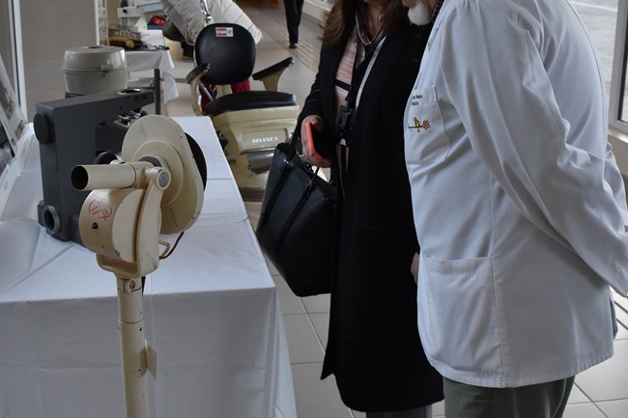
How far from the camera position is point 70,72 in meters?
2.73

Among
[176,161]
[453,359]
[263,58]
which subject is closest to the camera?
[176,161]

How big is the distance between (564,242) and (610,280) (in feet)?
0.34

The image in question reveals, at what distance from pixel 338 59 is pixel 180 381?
0.91 meters

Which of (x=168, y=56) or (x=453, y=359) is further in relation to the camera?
(x=168, y=56)

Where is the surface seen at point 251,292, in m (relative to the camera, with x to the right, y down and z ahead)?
(-0.13, 0.17, 1.78)

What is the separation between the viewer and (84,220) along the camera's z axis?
1.16 meters

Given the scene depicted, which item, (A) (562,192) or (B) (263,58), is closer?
(A) (562,192)

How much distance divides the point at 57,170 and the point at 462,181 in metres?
0.97

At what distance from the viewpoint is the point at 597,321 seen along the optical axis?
63.2 inches

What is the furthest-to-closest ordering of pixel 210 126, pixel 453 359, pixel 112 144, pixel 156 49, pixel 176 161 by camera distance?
pixel 156 49 → pixel 210 126 → pixel 112 144 → pixel 453 359 → pixel 176 161

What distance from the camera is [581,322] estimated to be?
1576 millimetres

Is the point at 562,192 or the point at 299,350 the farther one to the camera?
the point at 299,350

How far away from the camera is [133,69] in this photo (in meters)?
5.27

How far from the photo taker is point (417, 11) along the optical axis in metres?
1.70

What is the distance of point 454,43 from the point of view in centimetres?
145

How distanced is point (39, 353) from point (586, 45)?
1.23 m

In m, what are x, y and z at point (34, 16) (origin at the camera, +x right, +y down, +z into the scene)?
(-1.46, -1.00, 4.28)

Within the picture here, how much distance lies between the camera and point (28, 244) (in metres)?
1.98

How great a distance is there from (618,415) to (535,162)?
5.93 feet

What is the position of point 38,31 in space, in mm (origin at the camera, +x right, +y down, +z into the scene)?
(-1450, -934, 4311)

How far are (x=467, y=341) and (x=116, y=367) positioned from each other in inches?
28.9

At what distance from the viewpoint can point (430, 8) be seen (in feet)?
5.52
